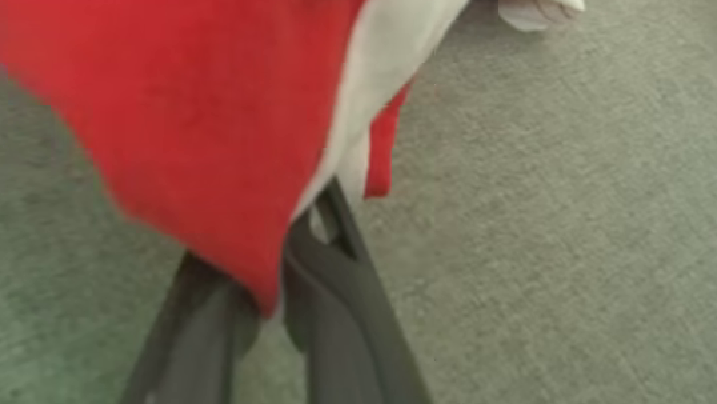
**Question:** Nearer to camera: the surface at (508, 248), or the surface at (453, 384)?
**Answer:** I'd say the surface at (453, 384).

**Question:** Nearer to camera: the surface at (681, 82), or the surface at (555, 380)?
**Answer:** I'd say the surface at (555, 380).

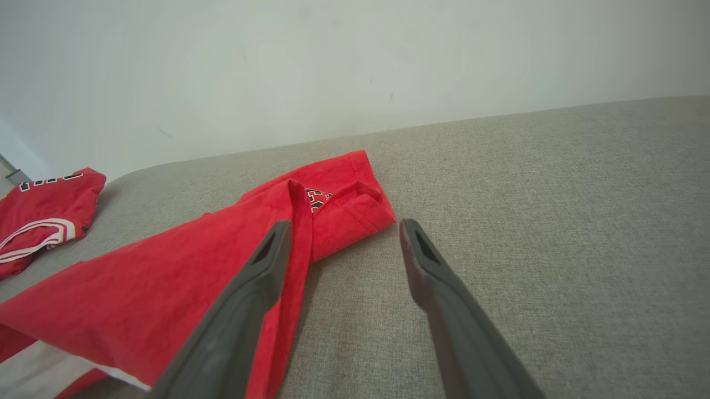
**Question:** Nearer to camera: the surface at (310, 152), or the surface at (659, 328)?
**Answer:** I'd say the surface at (659, 328).

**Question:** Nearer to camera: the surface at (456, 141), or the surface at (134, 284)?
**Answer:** I'd say the surface at (134, 284).

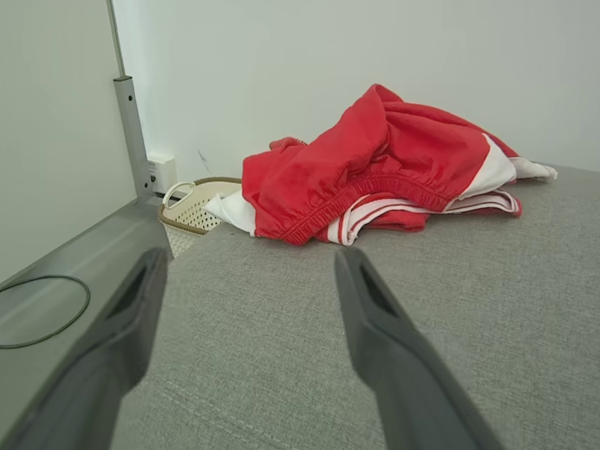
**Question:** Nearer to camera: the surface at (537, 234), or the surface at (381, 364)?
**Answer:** I'd say the surface at (381, 364).

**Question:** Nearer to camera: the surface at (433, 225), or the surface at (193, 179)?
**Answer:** I'd say the surface at (433, 225).

